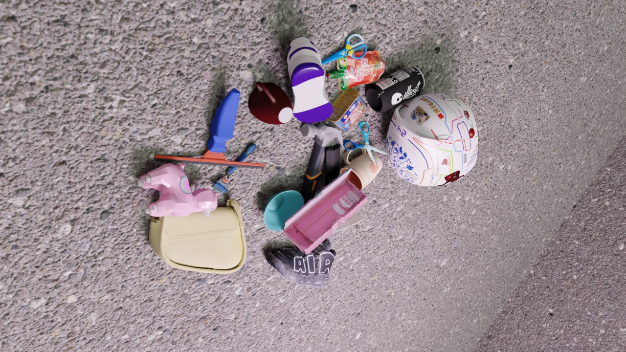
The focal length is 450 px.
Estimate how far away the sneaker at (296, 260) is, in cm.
130.0
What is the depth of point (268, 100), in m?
0.929
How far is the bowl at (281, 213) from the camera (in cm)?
116.7
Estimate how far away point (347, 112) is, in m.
1.109
